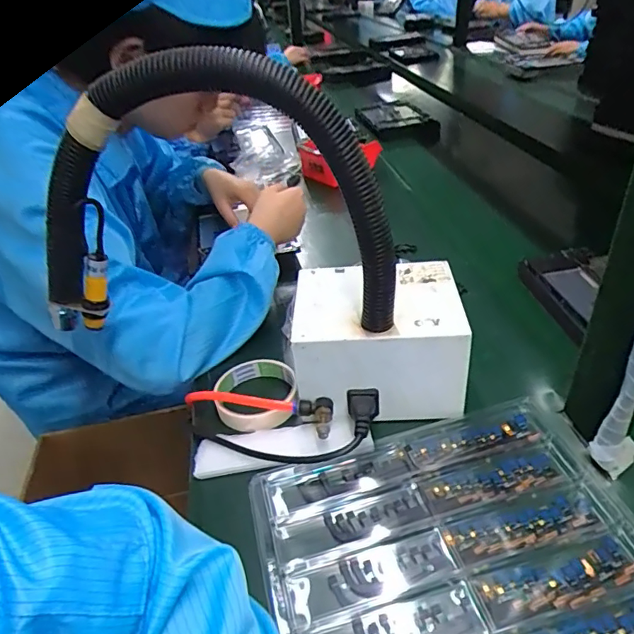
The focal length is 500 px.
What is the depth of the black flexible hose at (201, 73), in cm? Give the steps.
Opposite edges: (47, 215), (387, 218)
Actual span ≈ 26.9 cm
Apparent span = √((387 - 47)² + (218 - 215)²) = 340 px
Depth = focal length · actual span / apparent span = 500 · 26.9 / 340 = 39.6 cm
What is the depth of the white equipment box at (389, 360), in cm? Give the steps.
Opposite edges: (289, 340), (471, 340)
Actual span ≈ 18.1 cm
Apparent span = 471 - 289 = 182 px
Depth = focal length · actual span / apparent span = 500 · 18.1 / 182 = 49.7 cm
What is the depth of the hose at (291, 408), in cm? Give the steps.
Opposite edges: (190, 392), (330, 428)
Actual span ≈ 14.1 cm
Apparent span = √((330 - 190)² + (428 - 392)²) = 145 px
Depth = focal length · actual span / apparent span = 500 · 14.1 / 145 = 48.6 cm
